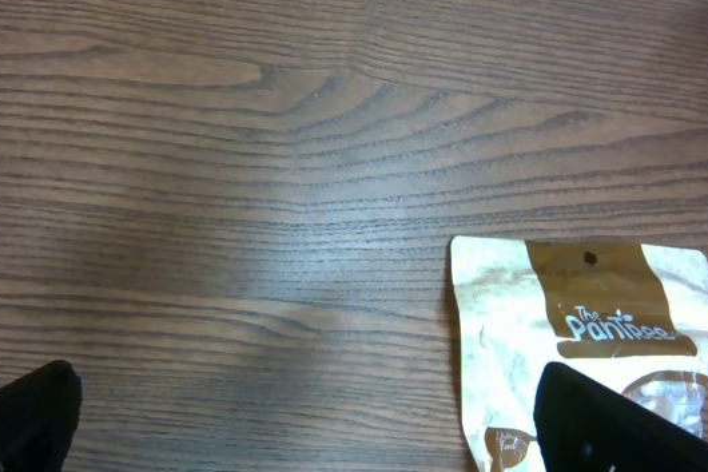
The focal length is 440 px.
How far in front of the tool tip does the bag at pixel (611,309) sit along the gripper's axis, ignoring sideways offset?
roughly 4.5 inches
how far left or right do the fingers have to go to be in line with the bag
right 6.4 inches
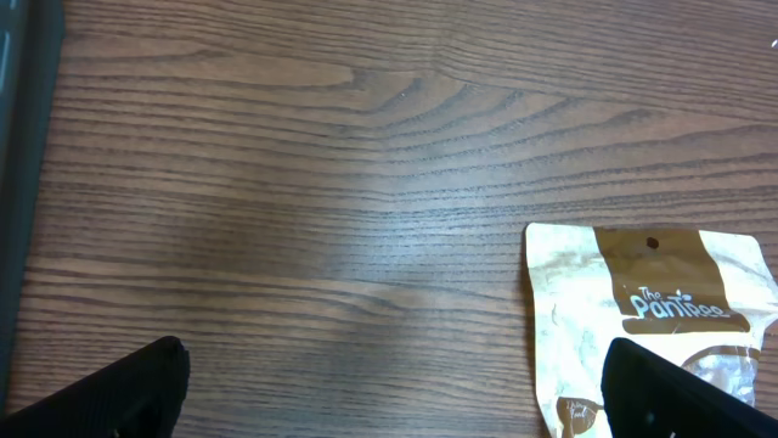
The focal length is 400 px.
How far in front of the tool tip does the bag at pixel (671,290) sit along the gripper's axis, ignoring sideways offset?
roughly 4.5 inches
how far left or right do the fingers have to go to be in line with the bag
right 6.4 inches
